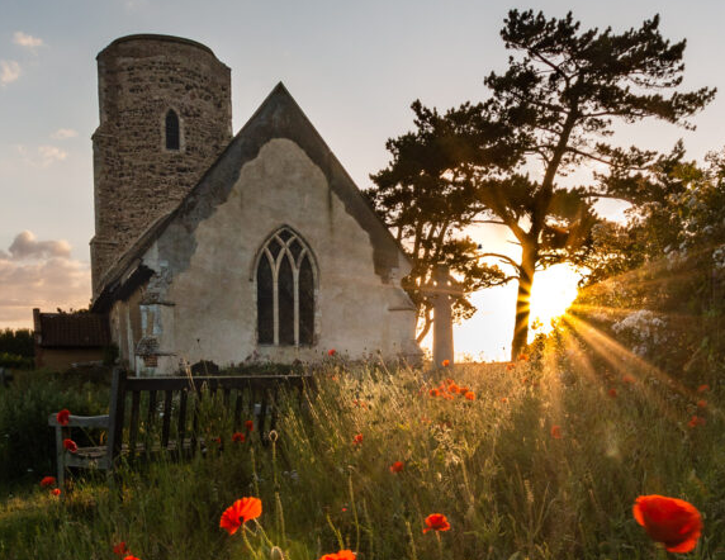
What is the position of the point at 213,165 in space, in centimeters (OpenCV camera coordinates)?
(-318, -247, 1587)

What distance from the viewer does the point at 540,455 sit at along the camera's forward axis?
330cm

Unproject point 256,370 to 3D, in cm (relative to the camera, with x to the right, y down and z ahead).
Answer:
(-224, 201, 1521)

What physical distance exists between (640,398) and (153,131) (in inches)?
955

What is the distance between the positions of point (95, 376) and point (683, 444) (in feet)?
65.0

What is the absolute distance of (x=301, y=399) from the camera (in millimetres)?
6680

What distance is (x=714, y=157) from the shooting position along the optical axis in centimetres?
638

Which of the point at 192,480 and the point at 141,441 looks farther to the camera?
the point at 141,441

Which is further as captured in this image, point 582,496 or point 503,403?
point 503,403

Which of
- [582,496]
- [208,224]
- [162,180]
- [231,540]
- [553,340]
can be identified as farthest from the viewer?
[162,180]

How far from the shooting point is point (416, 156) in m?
20.2

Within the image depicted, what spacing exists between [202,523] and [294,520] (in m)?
1.00

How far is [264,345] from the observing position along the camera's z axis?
16.3 meters

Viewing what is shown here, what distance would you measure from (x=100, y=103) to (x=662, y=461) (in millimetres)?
27604

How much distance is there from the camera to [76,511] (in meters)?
5.82

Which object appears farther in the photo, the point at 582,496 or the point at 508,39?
the point at 508,39

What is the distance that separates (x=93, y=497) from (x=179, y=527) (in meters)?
1.98

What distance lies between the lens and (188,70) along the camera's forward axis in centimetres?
2649

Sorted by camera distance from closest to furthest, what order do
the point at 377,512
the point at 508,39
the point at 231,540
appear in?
the point at 377,512
the point at 231,540
the point at 508,39

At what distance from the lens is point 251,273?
53.0 ft

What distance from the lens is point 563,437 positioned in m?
3.44

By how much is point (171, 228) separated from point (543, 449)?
1322 cm

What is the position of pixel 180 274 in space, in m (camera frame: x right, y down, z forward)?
(-3.81, -0.07, 15.35)
